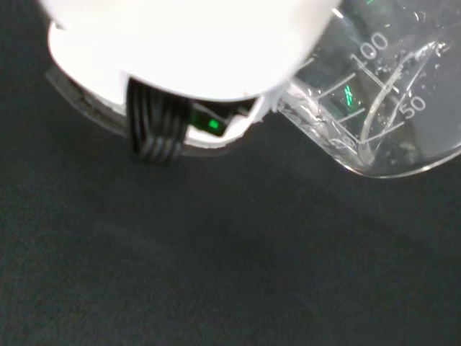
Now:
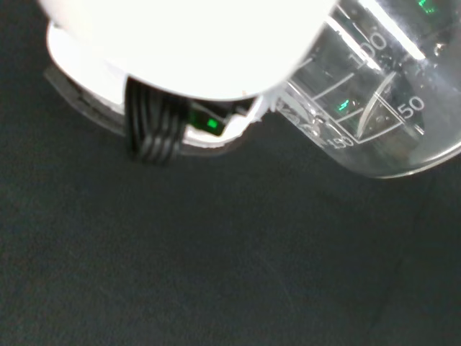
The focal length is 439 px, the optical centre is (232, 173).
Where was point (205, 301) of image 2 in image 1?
out of view
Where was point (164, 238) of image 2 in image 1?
[185, 277]
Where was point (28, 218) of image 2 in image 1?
[37, 258]
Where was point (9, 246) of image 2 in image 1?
[18, 288]
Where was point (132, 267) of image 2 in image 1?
[149, 310]
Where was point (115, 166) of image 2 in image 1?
[128, 199]
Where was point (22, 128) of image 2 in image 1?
[32, 164]
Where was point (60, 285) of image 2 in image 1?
[71, 331]
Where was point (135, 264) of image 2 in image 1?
[153, 306]
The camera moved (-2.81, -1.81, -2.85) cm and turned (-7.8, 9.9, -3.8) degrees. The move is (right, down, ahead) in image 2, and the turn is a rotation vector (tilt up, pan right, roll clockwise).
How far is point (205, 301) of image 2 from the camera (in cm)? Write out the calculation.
In image 1: out of view, so can't triangulate
Estimated depth: about 26.9 cm
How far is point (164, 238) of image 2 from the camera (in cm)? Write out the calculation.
In image 1: (185, 277)
Lens distortion: small
Without the rotation = (185, 277) rotated by (7.8, -9.9, 3.8) degrees = (103, 212)
Shift in x = 103 - 164 = -61 px
Pixels from centre = 103 - 232 = -129 px
Depth = (focal length * move right - pixels from centre * move ahead) / shift = (439 * (-2.81) - (-129) * (-2.85)) / (-61) = (-1233.59 - 367.65) / (-61) = -1601.24 / (-61) = 26.2 cm
